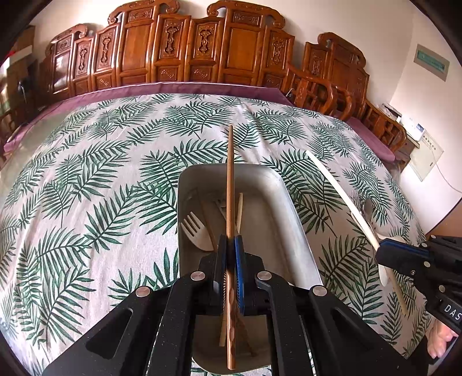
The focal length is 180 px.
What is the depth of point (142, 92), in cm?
74.7
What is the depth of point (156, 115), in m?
0.37
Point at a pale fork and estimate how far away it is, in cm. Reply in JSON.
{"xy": [196, 231], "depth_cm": 18.8}
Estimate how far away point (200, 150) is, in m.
0.30
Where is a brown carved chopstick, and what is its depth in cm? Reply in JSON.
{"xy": [230, 173], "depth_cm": 15.6}
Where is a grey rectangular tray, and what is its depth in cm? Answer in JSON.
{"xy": [268, 179], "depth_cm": 22.1}
